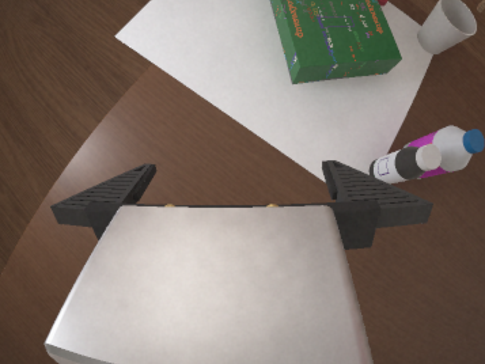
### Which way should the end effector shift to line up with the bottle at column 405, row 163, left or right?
Right, no doubt.

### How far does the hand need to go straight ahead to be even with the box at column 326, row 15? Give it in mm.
Around 340 mm to go.

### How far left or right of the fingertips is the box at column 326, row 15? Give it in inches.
I'd say 4 in right.

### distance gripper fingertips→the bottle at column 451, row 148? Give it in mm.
Roughly 315 mm.

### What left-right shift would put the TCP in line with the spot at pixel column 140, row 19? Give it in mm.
Around 205 mm left.

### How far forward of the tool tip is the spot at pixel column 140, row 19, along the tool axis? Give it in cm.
Around 37 cm forward.

